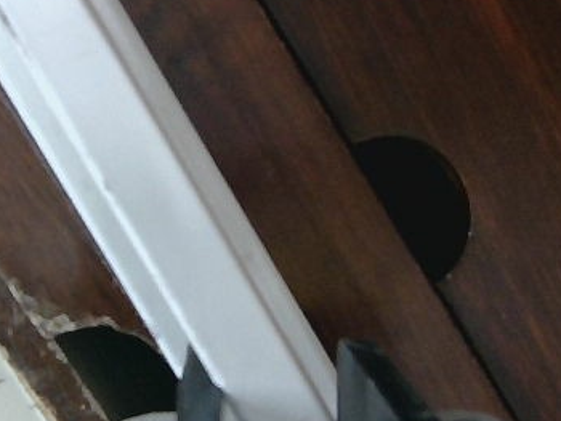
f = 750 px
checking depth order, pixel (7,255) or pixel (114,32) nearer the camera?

pixel (114,32)

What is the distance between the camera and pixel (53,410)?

around 17.8 centimeters

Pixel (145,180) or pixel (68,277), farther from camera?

pixel (68,277)

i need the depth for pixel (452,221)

around 18.6 centimeters

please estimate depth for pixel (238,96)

around 17.7 centimeters

